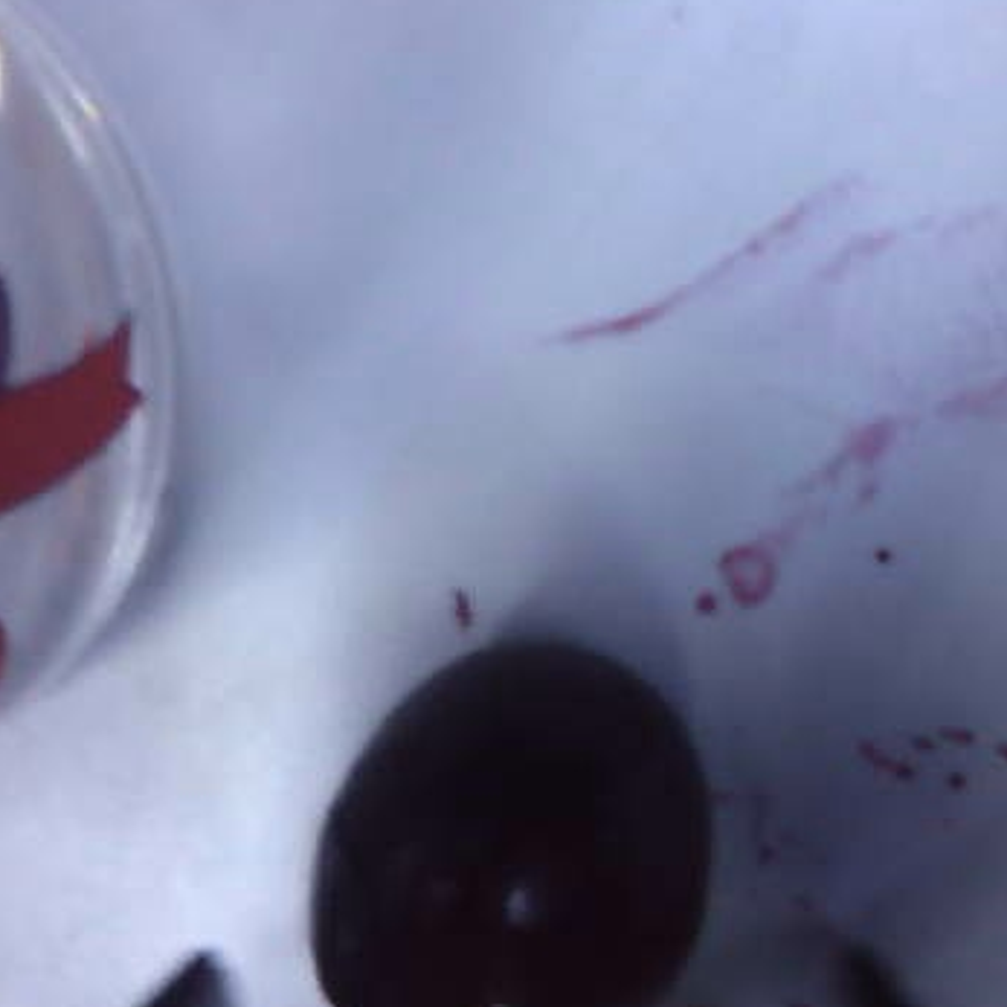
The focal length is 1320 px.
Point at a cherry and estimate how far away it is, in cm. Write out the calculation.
Location: (518, 860)
Edge pixels: (355, 765), (673, 977)
Apparent size = √((673 - 355)² + (977 - 765)²) = 382 px
Physical size ≈ 2.7 cm
Depth = focal length × physical size / apparent size = 1320 × 2.7 / 382 = 9.3 cm
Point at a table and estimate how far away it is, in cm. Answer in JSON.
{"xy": [932, 332], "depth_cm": 9.6}
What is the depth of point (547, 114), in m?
0.098
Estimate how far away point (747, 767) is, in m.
0.103
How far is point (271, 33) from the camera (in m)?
0.101
